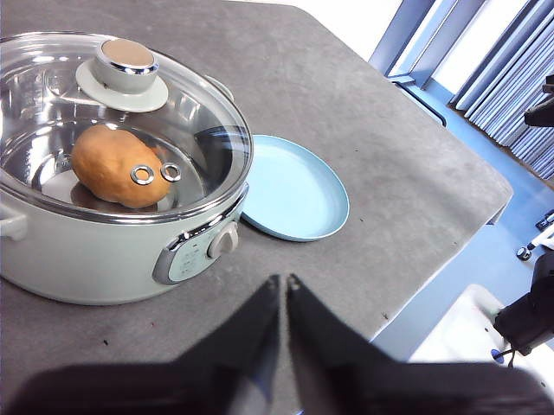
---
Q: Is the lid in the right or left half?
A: left
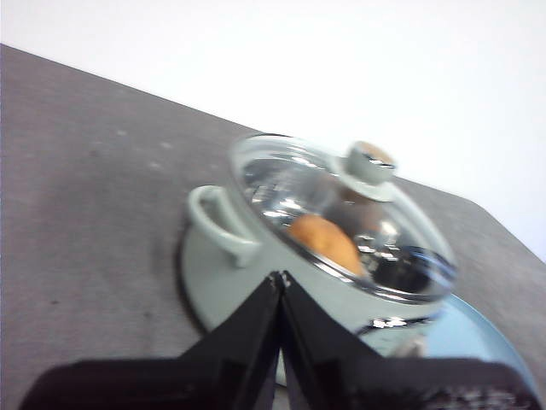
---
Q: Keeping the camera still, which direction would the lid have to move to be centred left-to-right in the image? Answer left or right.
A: left
